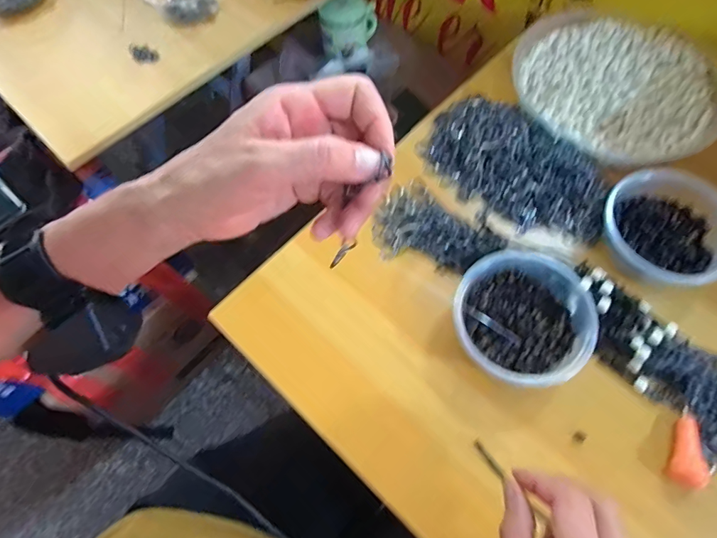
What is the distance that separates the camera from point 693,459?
0.315m

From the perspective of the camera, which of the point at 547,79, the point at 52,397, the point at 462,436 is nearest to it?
the point at 462,436

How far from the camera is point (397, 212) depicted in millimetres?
437

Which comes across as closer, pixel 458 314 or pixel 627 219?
pixel 458 314

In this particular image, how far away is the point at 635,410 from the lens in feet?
1.141

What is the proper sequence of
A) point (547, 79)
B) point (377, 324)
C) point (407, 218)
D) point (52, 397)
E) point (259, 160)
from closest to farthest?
point (259, 160) → point (377, 324) → point (407, 218) → point (547, 79) → point (52, 397)

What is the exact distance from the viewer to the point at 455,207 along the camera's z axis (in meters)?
0.440

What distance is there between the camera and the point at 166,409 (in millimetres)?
892

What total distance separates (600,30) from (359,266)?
0.409m

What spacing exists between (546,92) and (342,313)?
0.344m

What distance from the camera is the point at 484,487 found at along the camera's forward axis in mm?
324

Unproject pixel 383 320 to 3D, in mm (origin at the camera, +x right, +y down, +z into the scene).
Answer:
(23, 47, 391)

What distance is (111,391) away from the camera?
747mm

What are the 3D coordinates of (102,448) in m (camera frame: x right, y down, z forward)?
(-0.505, 0.355, 0.853)

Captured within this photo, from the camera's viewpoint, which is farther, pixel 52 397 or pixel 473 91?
pixel 52 397

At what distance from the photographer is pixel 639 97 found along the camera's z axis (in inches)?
18.09

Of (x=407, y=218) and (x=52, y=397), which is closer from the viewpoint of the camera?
(x=407, y=218)

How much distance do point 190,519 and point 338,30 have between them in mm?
692

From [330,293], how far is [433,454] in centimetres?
16.6

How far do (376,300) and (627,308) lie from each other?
0.219 meters

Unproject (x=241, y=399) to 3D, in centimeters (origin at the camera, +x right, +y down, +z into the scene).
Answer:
(-24.4, 27.4, 89.9)

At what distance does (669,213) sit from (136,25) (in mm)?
718

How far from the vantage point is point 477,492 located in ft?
1.056
